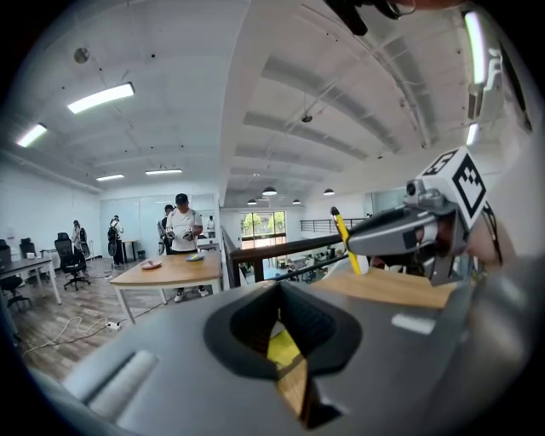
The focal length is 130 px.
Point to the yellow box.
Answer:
[280,347]

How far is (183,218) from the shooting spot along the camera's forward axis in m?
1.690

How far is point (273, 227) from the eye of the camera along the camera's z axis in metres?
6.718

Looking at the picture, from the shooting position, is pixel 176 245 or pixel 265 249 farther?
pixel 176 245

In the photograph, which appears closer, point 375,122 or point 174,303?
point 174,303

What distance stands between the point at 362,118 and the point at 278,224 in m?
5.654

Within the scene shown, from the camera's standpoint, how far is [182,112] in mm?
2042

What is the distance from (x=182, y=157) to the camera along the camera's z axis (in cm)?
378.4

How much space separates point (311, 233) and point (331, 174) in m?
3.465

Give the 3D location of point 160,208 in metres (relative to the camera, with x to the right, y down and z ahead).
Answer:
(-4.370, -0.353, 3.918)

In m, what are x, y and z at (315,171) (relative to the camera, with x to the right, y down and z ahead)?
(2.072, -2.385, 6.285)

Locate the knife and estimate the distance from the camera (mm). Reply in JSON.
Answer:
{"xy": [344, 236], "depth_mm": 140}

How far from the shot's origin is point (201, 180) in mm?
4712

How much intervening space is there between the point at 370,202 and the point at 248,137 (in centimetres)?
682.2

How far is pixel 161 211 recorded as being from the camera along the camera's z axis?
3.943m

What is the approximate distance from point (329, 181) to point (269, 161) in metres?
3.642

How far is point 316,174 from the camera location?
6.616 metres

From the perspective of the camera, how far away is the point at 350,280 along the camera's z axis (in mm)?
763

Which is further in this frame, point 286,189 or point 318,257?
point 318,257
